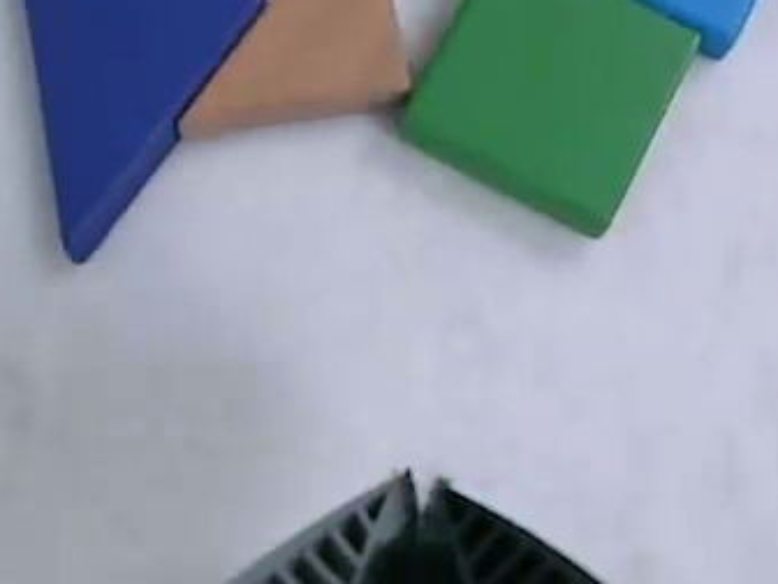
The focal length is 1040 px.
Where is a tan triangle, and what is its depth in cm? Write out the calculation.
Position in the image: (323, 56)
Edges: (269, 4), (395, 99)
Span in pixels = sqrt((395 - 269)**2 + (99 - 4)**2) = 158 px
True span ~ 2.4 cm
Depth = focal length * true span / span in pixels = 1040 * 2.4 / 158 = 15.8 cm
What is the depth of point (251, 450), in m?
0.159
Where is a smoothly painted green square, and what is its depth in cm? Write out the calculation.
Position in the image: (542, 93)
Edges: (447, 33), (652, 136)
Span in pixels = sqrt((652 - 447)**2 + (136 - 33)**2) = 229 px
True span ~ 3.6 cm
Depth = focal length * true span / span in pixels = 1040 * 3.6 / 229 = 16.3 cm
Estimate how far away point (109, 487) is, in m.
0.157
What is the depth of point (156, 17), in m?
0.162
